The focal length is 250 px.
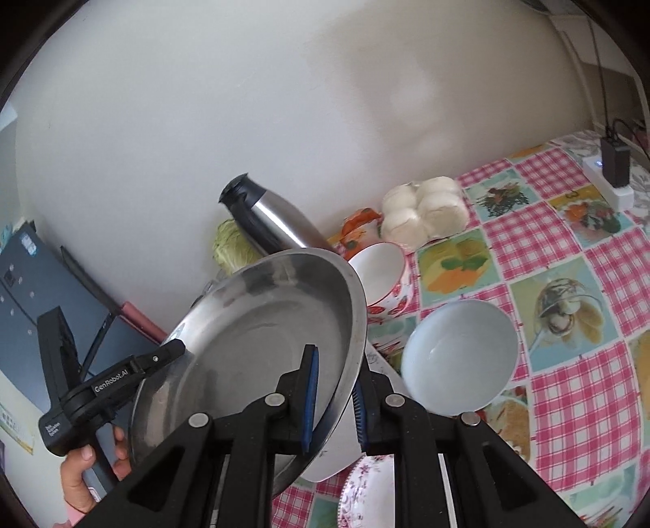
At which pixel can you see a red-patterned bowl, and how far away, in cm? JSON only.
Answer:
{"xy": [382, 275], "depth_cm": 37.0}

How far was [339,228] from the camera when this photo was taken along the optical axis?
0.643m

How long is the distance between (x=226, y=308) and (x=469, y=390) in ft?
0.792

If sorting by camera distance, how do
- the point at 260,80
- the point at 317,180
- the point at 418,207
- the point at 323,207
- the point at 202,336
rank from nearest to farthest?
the point at 202,336
the point at 418,207
the point at 260,80
the point at 317,180
the point at 323,207

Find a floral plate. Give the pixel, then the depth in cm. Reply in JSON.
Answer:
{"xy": [365, 492], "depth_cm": 19.0}

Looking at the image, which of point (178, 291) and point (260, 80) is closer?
point (260, 80)

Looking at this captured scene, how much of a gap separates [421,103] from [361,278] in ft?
1.250

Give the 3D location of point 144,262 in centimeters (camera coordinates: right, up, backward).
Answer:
(-84.0, 10.6, -90.6)

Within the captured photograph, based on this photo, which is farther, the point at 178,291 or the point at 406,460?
the point at 178,291

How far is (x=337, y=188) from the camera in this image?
0.562 meters

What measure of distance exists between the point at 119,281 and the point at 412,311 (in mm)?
1553

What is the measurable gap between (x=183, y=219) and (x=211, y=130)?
33.4 centimetres

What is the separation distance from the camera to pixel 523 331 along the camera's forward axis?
204 millimetres

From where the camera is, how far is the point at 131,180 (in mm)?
600

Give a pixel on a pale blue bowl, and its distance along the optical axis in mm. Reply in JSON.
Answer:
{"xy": [459, 356], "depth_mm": 218}

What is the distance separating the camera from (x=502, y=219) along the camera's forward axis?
11.98 inches

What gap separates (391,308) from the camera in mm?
312

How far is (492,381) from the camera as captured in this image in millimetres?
172

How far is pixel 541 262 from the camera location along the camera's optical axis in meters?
0.224

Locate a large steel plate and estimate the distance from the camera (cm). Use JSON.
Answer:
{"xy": [252, 333], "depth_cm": 19.5}

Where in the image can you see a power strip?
(618, 195)

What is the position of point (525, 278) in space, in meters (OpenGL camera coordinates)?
(0.236, 0.010, -0.232)
